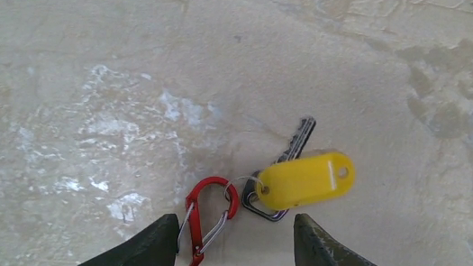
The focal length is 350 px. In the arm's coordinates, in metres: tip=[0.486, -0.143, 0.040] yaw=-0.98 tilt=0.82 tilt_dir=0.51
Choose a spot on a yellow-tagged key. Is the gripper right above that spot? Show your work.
Yellow-tagged key: at (306, 179)
Where the gripper would land: (233, 214)
Offset right in the image ≈ 0.033 m
Offset up in the image ≈ 0.017 m
Image right, in the arm's axes = (cos(yaw), sin(yaw)) = (cos(-0.98), sin(-0.98)) = (0.557, -0.830)
Image up, in the arm's axes = (-sin(yaw), cos(yaw)) = (0.830, 0.557)
Move = offset right * image right + offset up * image up = 0.033 * (0.557, -0.830) + 0.017 * (0.830, 0.557) = (0.032, -0.018) m
New position = tip + move = (0.486, -0.143) + (0.032, -0.018) = (0.518, -0.161) m
Length of the move = sqrt(0.032^2 + (-0.018)^2) = 0.037 m
Lined up (within 0.02 m)? 0.037 >= 0.02, so no
